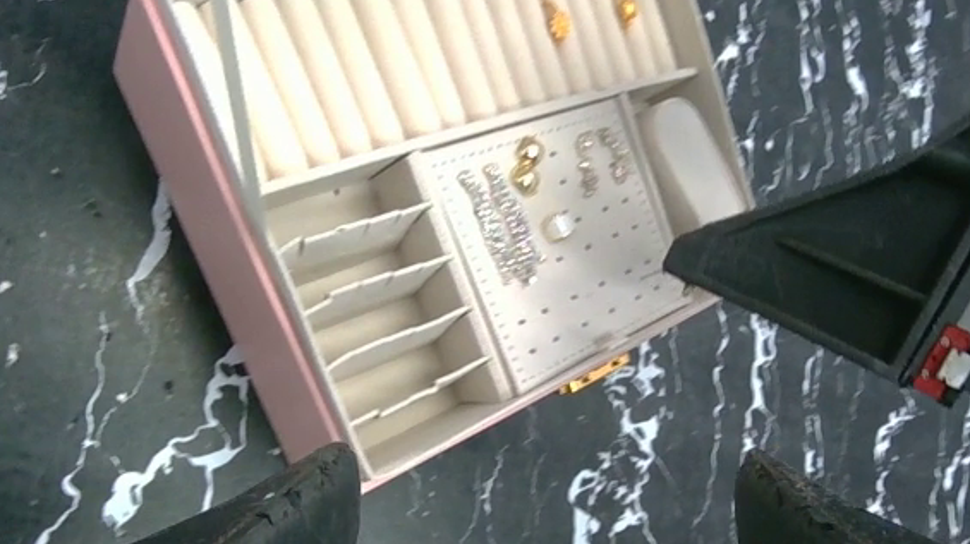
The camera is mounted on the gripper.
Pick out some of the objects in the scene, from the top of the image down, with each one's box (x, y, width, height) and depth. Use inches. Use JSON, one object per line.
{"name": "silver earring", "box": [599, 129, 31, 56], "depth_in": 12.6}
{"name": "silver earring", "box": [482, 163, 62, 124], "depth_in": 11.4}

